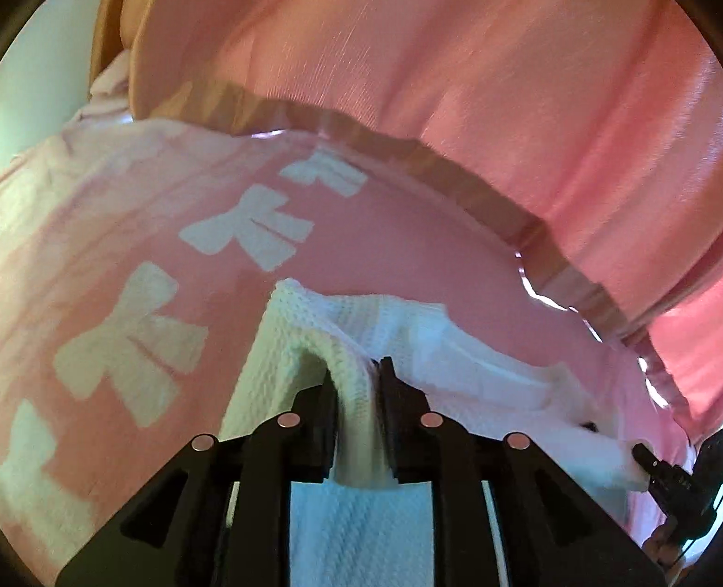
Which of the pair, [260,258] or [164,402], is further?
[260,258]

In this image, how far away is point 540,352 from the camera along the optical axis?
308 mm

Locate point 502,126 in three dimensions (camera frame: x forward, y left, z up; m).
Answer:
(0.287, -0.182, 0.213)

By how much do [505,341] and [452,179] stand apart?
9.33 inches

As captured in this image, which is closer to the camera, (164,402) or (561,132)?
(164,402)

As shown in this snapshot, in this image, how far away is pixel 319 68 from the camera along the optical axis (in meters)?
0.26

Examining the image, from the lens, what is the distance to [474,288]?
0.33 meters

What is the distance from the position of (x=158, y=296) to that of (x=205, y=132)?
0.860 ft

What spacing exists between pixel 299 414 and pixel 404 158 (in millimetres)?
373

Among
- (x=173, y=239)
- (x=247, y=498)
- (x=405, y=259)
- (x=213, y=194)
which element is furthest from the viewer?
(x=405, y=259)

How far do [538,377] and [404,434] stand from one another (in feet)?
0.89

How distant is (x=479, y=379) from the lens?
23.3 cm

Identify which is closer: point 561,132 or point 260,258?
point 260,258

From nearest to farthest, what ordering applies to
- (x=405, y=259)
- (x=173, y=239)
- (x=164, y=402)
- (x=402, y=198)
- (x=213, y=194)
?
(x=164, y=402), (x=173, y=239), (x=213, y=194), (x=405, y=259), (x=402, y=198)

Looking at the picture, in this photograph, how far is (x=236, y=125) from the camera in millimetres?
311

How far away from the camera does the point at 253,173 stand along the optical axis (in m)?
0.29

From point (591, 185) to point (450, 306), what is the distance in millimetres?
290

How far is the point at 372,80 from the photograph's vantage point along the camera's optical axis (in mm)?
269

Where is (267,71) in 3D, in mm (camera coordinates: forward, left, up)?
(256, 114, 271)

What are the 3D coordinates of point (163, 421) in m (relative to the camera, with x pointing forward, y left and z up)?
(0.124, 0.115, -0.075)

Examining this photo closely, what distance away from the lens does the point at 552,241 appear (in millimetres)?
357

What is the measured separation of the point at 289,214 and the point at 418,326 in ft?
0.54

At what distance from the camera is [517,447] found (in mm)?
64
